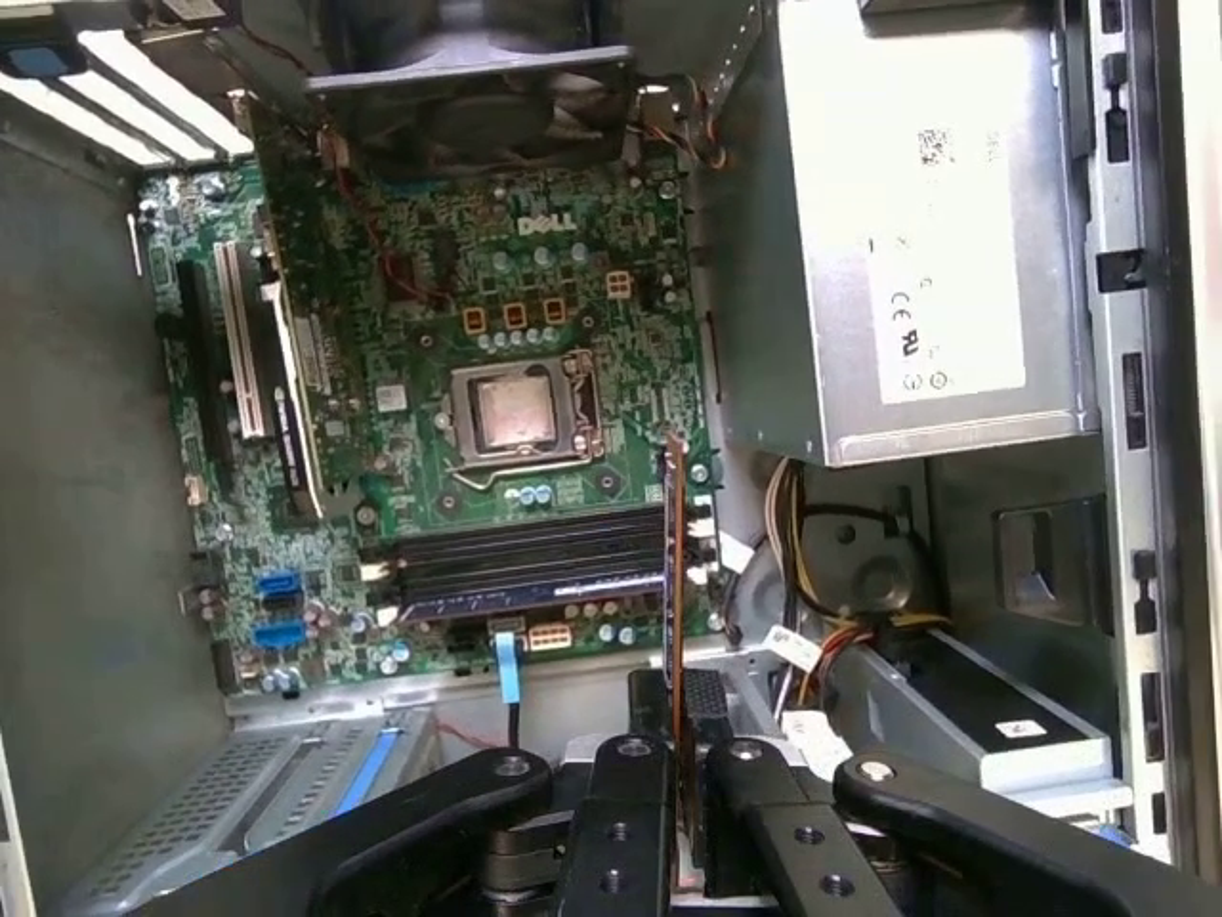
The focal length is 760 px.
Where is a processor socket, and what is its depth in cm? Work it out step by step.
Pixel: (524, 411)
Endpoints: (453, 419), (596, 403)
Size in pixels = √((596 - 453)² + (419 - 403)²) = 144 px
Real size ≈ 6.6 cm
Distance = focal length · real size / size in pixels = 760 · 6.6 / 144 = 34.8 cm
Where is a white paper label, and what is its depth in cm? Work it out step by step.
Pixel: (940, 247)
Endpoints: (929, 129), (954, 397)
Size in pixels = √((954 - 929)² + (397 - 129)²) = 269 px
Real size ≈ 7.5 cm
Distance = focal length · real size / size in pixels = 760 · 7.5 / 269 = 21.2 cm
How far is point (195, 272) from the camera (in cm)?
33.3
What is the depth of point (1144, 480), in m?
0.211
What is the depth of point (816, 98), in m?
0.207
